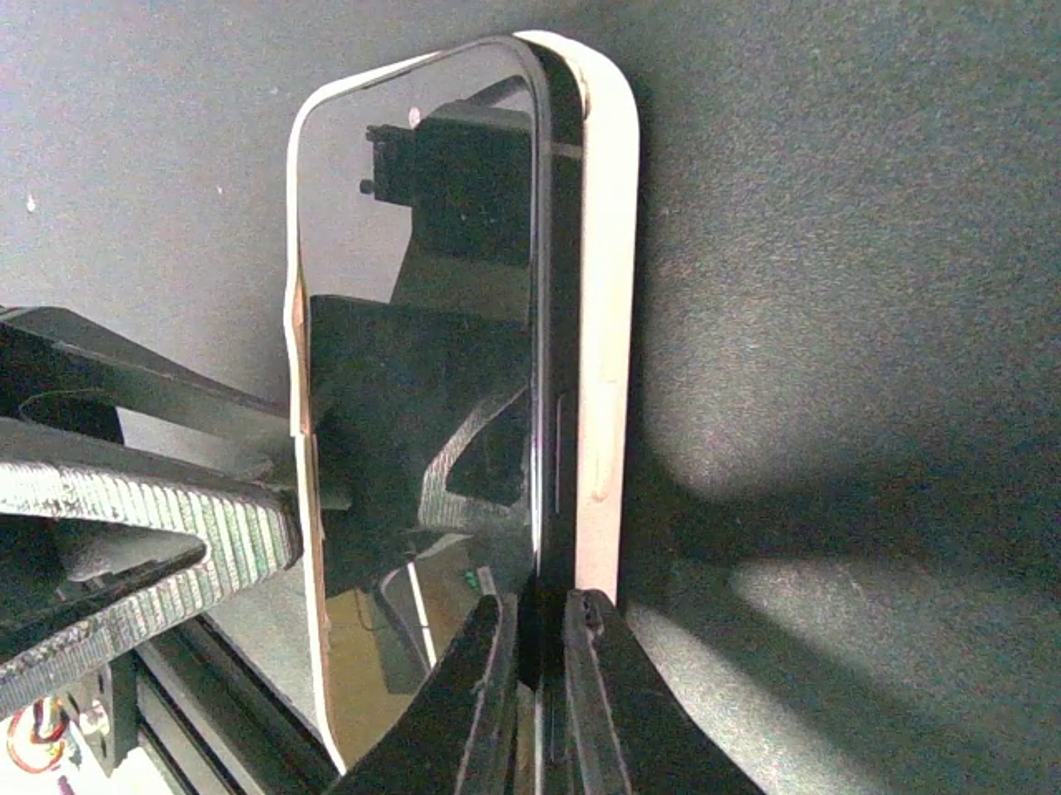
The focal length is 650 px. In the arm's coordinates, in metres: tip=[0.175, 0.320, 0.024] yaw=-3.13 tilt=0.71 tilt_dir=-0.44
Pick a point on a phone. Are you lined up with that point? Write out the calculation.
Phone: pixel (458, 471)
Going straight down, the gripper lands at: (542, 625)
Offset right in the image ≈ -0.017 m
Offset up in the image ≈ 0.021 m
Image right, in the arm's axes = (cos(yaw), sin(yaw)) = (cos(-3.13), sin(-3.13)) = (-1.000, -0.012)
Image up, in the arm's axes = (-sin(yaw), cos(yaw)) = (0.012, -1.000)
Move = offset right * image right + offset up * image up = -0.017 * (-1.000, -0.012) + 0.021 * (0.012, -1.000) = (0.017, -0.021) m
New position = tip + move = (0.175, 0.320) + (0.017, -0.021) = (0.192, 0.299) m
Distance to move = sqrt(0.017^2 + (-0.021)^2) = 0.027 m
Lined up (within 0.02 m)? 0.027 >= 0.02, so no
